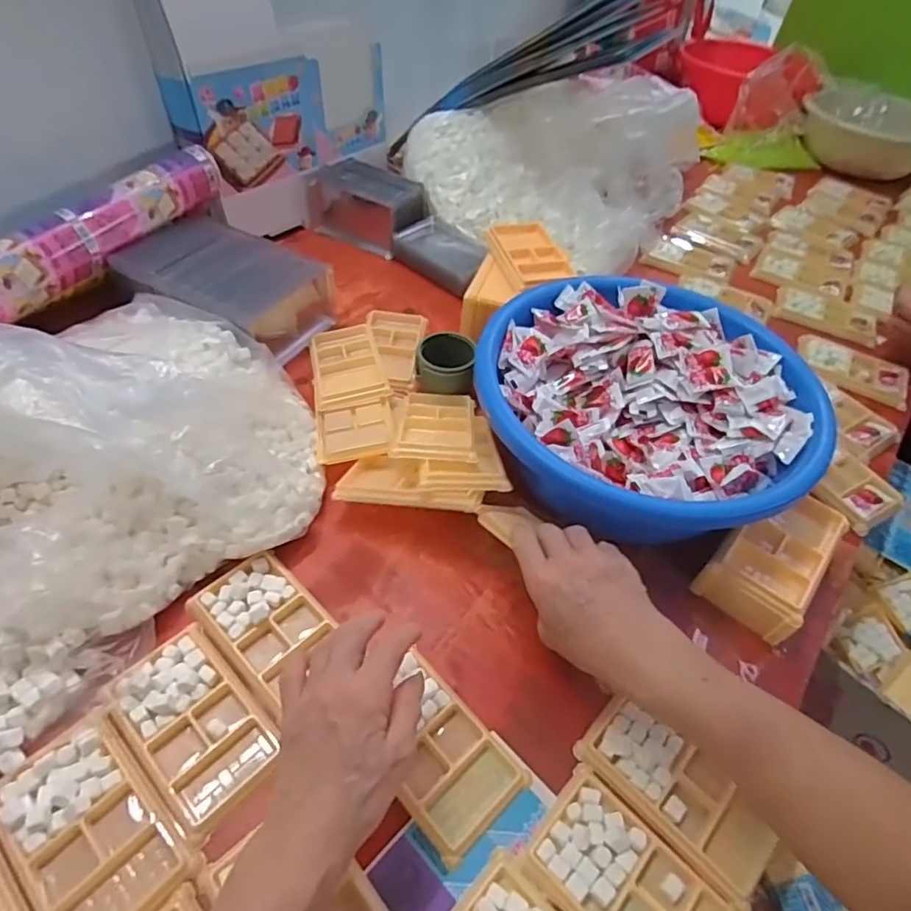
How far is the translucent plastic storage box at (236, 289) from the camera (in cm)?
70.6
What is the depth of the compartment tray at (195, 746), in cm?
41.9
